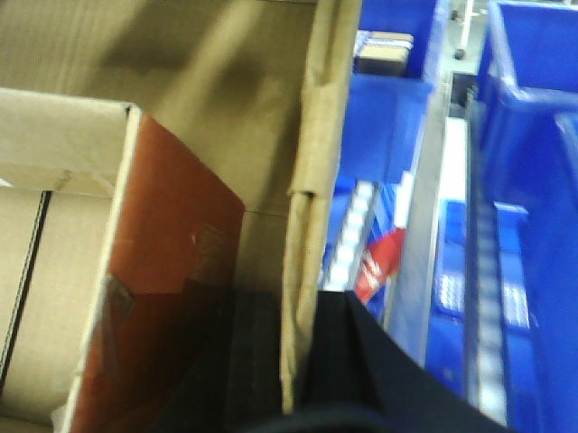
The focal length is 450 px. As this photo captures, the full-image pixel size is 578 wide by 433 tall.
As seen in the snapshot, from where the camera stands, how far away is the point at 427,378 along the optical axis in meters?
0.08

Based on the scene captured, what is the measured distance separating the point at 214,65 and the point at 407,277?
0.34 meters

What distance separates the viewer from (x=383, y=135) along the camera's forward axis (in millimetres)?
606

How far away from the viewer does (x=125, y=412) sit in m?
0.11

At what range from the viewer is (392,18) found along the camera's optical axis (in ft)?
2.72

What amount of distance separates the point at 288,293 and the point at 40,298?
0.749 ft

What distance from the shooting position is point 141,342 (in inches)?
4.36

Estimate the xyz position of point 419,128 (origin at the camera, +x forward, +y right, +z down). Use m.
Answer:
(0.589, 0.172, -0.098)

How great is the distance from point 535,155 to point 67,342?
52.6cm

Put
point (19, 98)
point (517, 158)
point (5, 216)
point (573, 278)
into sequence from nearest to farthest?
point (19, 98)
point (5, 216)
point (573, 278)
point (517, 158)

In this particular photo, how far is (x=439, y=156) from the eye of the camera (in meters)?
0.64

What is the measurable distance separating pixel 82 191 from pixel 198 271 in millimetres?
159

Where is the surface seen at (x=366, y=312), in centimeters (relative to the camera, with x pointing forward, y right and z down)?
(10.2, 1.8, 2.5)

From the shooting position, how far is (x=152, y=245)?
109mm

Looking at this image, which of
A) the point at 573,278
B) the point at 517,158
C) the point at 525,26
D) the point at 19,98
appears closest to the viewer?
the point at 19,98

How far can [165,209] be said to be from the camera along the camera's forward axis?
0.379 feet

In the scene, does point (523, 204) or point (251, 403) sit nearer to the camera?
point (251, 403)

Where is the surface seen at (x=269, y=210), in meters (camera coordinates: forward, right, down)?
(0.265, -0.011, 0.005)

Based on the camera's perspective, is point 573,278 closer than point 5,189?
No

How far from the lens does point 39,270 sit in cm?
26.5

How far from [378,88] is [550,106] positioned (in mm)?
188

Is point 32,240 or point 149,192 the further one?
point 32,240

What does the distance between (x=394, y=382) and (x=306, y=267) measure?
0.086 ft
